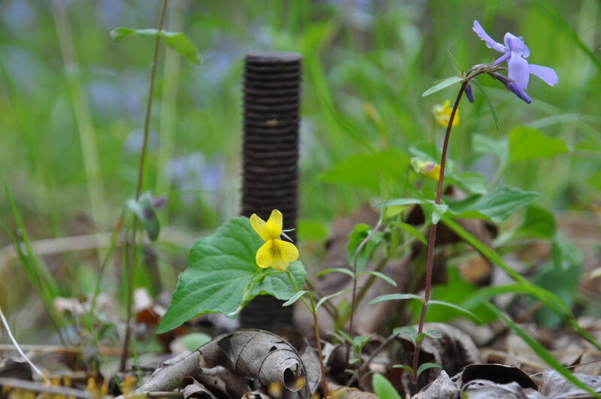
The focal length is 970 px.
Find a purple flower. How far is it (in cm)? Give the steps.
Pixel: (516, 59)
Edges: (474, 25), (552, 85)
Size in the image = sqrt((552 - 474)^2 + (85 - 25)^2) = 98 px
True size ≈ 2.7 cm
Depth = focal length * true size / size in the image = 970 * 2.7 / 98 = 26.7 cm
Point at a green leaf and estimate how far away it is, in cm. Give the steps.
Pixel: (224, 276)
Edges: (157, 331), (300, 262)
Size in the image = sqrt((300 - 157)^2 + (331 - 262)^2) = 159 px
True size ≈ 4.8 cm
Depth = focal length * true size / size in the image = 970 * 4.8 / 159 = 29.3 cm
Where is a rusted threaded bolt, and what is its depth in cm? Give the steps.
Pixel: (270, 158)
Edges: (267, 327), (272, 52)
Size in the image = sqrt((272 - 267)^2 + (327 - 52)^2) = 275 px
True size ≈ 10.2 cm
Depth = focal length * true size / size in the image = 970 * 10.2 / 275 = 36.0 cm
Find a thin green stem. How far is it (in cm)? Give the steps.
Pixel: (434, 236)
Edges: (416, 391), (466, 80)
Size in the image = sqrt((466 - 416)^2 + (391 - 80)^2) = 315 px
True size ≈ 9.1 cm
Depth = focal length * true size / size in the image = 970 * 9.1 / 315 = 28.0 cm
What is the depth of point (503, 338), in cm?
37.8
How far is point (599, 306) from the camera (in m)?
0.41
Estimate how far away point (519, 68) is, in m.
0.26
